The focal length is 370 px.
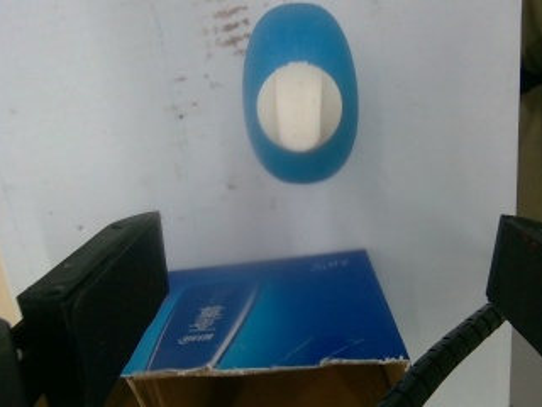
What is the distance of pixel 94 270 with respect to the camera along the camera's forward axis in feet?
0.230

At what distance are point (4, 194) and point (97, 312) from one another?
376 millimetres

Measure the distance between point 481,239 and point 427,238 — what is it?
0.052 m

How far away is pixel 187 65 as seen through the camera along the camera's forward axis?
1.060ft

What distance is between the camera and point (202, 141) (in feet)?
1.104

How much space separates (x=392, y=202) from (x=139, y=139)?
0.784 ft

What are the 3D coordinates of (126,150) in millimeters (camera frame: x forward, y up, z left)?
(345, 49, 133)

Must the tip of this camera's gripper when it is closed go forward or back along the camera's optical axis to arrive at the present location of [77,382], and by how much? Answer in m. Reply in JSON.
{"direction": "back", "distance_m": 0.049}

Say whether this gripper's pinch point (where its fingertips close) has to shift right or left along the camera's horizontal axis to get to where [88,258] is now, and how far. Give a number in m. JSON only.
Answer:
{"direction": "left", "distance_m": 0.051}

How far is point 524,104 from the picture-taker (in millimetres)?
443

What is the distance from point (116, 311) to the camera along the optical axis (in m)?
0.074

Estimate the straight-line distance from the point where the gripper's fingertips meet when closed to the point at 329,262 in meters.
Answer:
0.225

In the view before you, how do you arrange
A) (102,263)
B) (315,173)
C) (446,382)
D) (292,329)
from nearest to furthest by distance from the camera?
(102,263) < (315,173) < (292,329) < (446,382)

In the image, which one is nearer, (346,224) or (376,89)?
(376,89)

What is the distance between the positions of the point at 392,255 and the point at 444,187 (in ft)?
0.262

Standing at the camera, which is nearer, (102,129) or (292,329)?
(292,329)

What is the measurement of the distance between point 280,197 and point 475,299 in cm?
21.8

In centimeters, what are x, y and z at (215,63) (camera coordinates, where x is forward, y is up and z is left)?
(32.1, 12.1, 4.7)

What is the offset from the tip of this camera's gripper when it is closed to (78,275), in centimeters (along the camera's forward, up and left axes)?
(-4.5, -0.5, 5.0)

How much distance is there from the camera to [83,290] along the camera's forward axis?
0.212 ft

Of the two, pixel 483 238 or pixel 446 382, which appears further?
pixel 446 382

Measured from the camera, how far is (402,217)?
0.339m

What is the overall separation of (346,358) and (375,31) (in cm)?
25.8

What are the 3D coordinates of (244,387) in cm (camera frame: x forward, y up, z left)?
(32.1, -16.0, 2.2)

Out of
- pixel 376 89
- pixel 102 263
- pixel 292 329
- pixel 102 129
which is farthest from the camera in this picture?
pixel 102 129

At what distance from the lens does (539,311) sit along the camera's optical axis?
0.250 feet

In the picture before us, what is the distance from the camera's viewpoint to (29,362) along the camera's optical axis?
6.3cm
